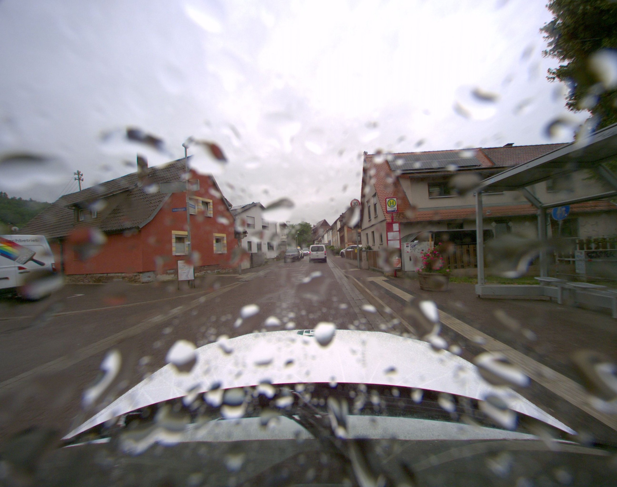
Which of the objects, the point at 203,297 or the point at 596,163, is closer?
the point at 596,163

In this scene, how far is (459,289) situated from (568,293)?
1993 millimetres

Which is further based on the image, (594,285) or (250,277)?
(250,277)

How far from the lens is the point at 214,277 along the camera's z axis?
13916mm

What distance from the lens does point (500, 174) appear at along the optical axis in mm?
4372

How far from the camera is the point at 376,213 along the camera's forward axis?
1689 cm

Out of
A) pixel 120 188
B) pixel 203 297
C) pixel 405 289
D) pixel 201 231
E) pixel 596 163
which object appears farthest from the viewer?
pixel 120 188

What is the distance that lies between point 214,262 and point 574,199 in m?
16.6

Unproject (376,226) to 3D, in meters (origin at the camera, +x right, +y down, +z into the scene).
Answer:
(4.50, -1.09, 16.21)

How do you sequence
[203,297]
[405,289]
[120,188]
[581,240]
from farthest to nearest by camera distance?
[120,188]
[581,240]
[203,297]
[405,289]

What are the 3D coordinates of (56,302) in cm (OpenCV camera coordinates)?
(-921, 215, 828)

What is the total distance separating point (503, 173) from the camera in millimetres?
4299

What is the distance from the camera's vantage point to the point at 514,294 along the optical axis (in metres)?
5.39

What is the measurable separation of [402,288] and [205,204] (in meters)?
14.3

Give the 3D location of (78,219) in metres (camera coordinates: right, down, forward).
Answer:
(-15.09, -1.43, 14.88)

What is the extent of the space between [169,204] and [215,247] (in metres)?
4.02

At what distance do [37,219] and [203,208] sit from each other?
59.5 feet

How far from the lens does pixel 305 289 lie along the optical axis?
819cm

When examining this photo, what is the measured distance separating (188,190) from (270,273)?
7.28 meters

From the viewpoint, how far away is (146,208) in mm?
12772

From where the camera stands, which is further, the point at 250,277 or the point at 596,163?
the point at 250,277

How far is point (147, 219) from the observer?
11.8 metres

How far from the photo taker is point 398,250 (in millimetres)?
9367
